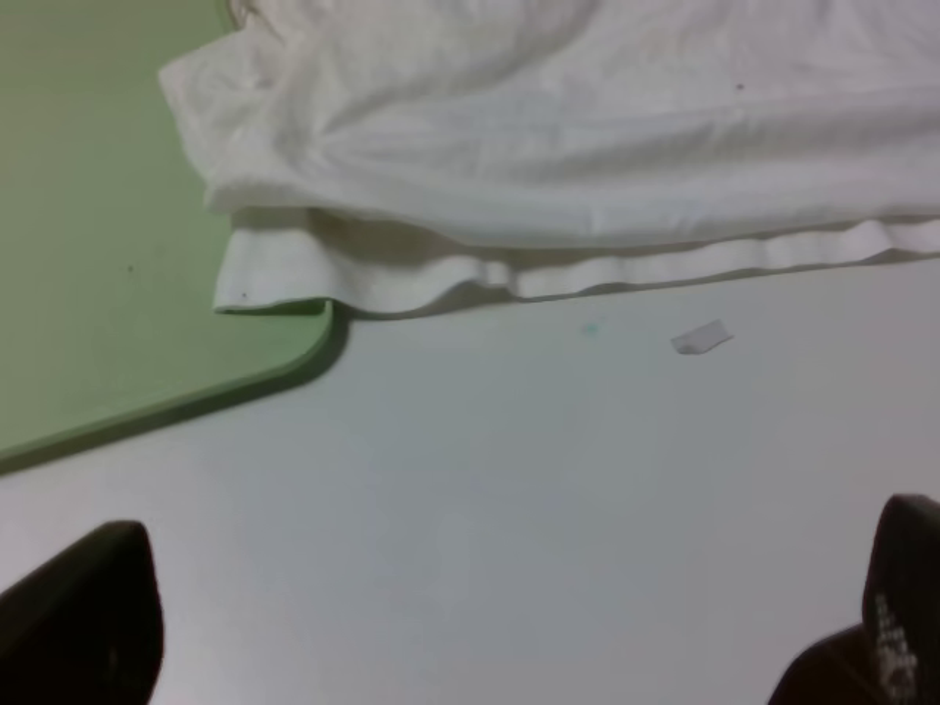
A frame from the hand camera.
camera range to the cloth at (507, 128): 464 mm.
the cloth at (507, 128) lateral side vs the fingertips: Right.
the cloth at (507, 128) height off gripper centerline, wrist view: 3 mm up.
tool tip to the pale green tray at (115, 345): 313 mm.
